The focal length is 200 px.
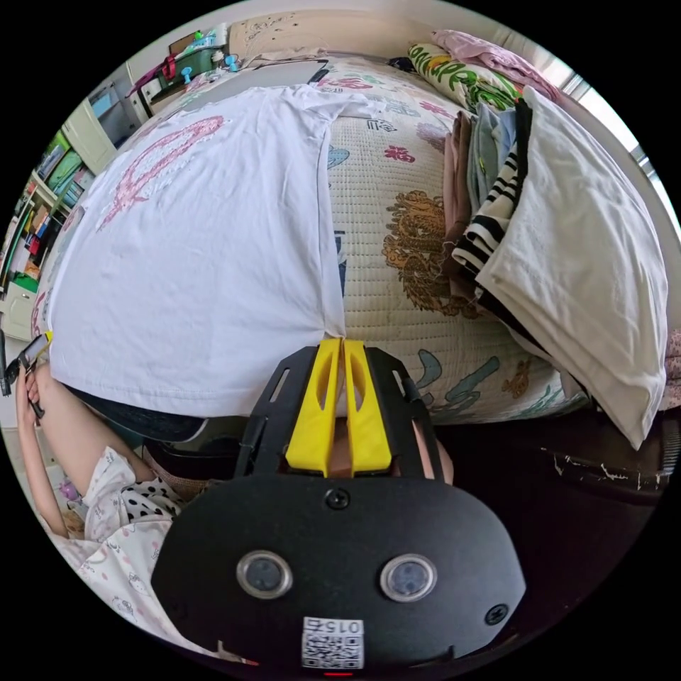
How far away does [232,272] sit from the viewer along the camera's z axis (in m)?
0.208

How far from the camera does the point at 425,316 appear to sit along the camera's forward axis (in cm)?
24.0

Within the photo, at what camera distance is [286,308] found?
0.727 ft

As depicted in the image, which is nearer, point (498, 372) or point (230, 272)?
point (230, 272)

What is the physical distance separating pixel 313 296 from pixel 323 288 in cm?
1.5

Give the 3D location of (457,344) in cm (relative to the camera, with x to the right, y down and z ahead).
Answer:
(15.9, -0.6, 24.7)

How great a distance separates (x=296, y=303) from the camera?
223 mm

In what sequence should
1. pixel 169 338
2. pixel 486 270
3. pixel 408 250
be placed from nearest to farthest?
pixel 486 270 < pixel 169 338 < pixel 408 250

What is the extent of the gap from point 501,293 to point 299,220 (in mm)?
251

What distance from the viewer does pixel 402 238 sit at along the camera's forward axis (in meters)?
0.248

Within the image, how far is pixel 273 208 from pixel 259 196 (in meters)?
0.033

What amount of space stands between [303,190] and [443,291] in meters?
0.251

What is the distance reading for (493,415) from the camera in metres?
0.311

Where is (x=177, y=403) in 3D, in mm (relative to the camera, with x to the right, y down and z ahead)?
(-197, 66, 184)

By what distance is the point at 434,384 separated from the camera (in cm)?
25.1

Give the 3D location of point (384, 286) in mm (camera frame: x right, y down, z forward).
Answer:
(53, -78, 235)

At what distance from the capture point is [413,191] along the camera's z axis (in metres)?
0.261

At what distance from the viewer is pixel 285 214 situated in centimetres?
23.0

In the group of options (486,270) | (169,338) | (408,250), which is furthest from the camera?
(408,250)

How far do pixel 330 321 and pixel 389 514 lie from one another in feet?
0.664

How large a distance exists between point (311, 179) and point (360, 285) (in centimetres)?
20.1

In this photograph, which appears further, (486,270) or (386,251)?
(386,251)

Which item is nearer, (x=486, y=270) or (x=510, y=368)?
(x=486, y=270)
